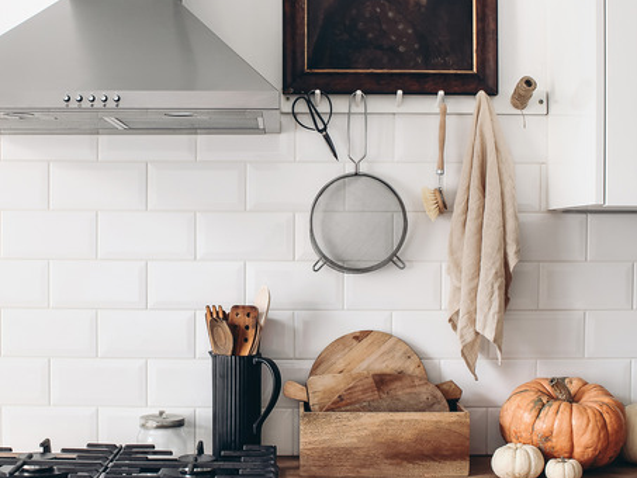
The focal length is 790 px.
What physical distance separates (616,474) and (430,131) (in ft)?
2.66

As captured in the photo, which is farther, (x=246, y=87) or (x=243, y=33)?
(x=243, y=33)

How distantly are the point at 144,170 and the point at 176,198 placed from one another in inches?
3.8

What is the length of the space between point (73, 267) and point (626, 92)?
3.93 ft

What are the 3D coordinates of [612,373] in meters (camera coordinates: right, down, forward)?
(0.66, 0.30, 1.84)

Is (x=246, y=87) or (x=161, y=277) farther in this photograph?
(x=161, y=277)

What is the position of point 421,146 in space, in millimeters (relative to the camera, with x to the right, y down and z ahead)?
(229, -207, 1799)

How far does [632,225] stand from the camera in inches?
72.6

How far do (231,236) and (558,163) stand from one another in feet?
2.39

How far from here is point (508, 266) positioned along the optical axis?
173cm

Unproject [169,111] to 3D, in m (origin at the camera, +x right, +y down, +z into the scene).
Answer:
(-0.26, -0.23, 1.38)

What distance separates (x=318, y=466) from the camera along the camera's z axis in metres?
1.59

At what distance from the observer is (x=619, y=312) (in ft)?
6.04

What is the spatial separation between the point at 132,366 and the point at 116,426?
14cm

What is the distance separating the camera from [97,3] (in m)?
1.53

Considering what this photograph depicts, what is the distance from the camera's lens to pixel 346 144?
70.1 inches

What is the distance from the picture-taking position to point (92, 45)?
1416 millimetres

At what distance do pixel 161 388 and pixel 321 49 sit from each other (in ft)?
2.76

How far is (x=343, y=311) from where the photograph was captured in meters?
1.79

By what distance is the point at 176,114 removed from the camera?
4.68ft
